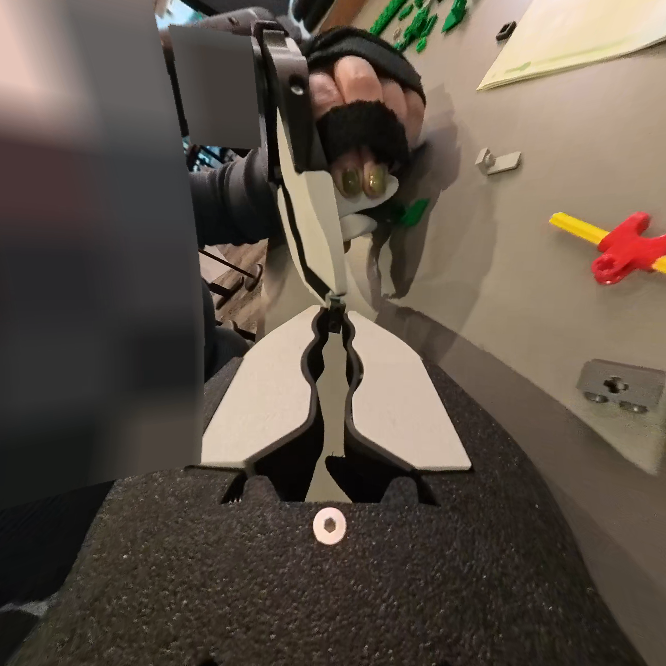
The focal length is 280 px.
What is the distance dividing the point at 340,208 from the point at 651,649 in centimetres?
17.6

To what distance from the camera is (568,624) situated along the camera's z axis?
40 mm

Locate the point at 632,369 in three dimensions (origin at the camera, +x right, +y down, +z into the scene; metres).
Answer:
(0.091, 0.011, 0.085)

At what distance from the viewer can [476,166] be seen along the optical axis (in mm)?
156

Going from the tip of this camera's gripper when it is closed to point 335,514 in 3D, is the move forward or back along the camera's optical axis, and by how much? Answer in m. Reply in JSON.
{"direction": "back", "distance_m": 0.092}

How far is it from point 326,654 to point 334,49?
0.219m

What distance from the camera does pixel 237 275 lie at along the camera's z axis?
2.666 meters

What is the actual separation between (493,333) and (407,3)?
0.387 meters

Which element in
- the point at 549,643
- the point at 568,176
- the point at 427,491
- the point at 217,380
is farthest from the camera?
the point at 568,176

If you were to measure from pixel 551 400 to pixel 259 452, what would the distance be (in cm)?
9.9

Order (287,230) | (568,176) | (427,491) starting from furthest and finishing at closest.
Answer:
(287,230), (568,176), (427,491)

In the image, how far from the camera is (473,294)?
13.3 centimetres

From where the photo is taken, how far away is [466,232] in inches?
5.77

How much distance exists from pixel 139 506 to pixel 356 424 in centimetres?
4.9

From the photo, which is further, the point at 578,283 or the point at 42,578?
the point at 42,578

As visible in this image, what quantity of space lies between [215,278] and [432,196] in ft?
9.935

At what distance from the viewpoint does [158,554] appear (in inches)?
1.80

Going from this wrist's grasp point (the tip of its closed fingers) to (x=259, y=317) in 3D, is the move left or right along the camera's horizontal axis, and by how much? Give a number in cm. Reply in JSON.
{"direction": "left", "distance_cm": 8.4}

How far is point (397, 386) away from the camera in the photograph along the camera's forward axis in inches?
3.30

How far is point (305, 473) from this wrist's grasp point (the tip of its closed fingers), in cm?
10.3

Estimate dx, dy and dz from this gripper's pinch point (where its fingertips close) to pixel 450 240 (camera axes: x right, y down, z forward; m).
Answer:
(0.064, -0.041, 0.009)

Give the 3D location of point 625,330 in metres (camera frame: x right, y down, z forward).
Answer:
(0.094, -0.001, 0.089)

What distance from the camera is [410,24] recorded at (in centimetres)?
25.4

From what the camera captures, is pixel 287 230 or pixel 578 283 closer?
pixel 578 283

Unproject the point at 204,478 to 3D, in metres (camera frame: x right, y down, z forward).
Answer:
(-0.028, 0.031, 0.060)

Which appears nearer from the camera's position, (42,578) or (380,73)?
(380,73)

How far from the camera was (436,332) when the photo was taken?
0.140 meters
